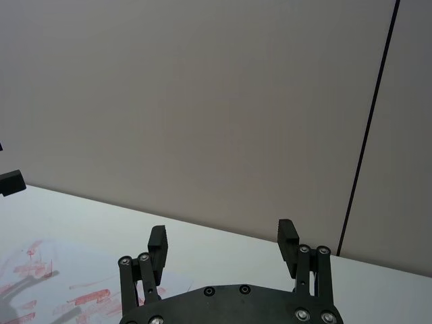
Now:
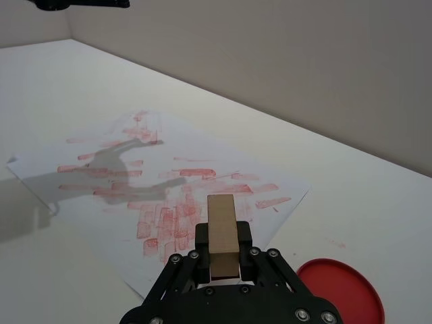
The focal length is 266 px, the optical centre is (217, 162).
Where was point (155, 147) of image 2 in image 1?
[50, 280]
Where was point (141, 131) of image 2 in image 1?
[35, 265]
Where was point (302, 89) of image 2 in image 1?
[180, 192]
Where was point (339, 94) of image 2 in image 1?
[207, 193]
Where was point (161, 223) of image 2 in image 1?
out of view
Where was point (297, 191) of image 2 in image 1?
[181, 289]
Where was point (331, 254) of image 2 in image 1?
out of view
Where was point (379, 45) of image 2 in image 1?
[223, 157]
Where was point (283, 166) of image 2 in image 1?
[170, 267]
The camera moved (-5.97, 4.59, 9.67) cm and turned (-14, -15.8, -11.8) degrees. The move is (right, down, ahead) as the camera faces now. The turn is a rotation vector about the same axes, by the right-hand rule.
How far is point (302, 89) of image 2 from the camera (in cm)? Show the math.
Match in image 1: (180, 192)
Lens distortion: small
Without the rotation = (180, 192) rotated by (14, 15.8, 11.8) degrees = (255, 126)
Disparity in x = 255 - 302 = -47 px
Pixels from centre = 255 - 217 = 38 px
Depth = (focal length * move right - pixels from centre * move ahead) / disparity = (266 * (-5.97) - 38 * 9.67) / (-47) = (-1588.02 - 367.46) / (-47) = -1955.48 / (-47) = 41.6 cm
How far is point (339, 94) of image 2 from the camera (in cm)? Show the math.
Match in image 1: (207, 193)
Lens distortion: small
Without the rotation = (207, 193) rotated by (14, 15.8, 11.8) degrees = (282, 133)
Disparity in x = 282 - 339 = -57 px
Pixels from centre = 282 - 217 = 65 px
Depth = (focal length * move right - pixels from centre * move ahead) / disparity = (266 * (-5.97) - 65 * 9.67) / (-57) = (-1588.02 - 628.55) / (-57) = -2216.57 / (-57) = 38.9 cm
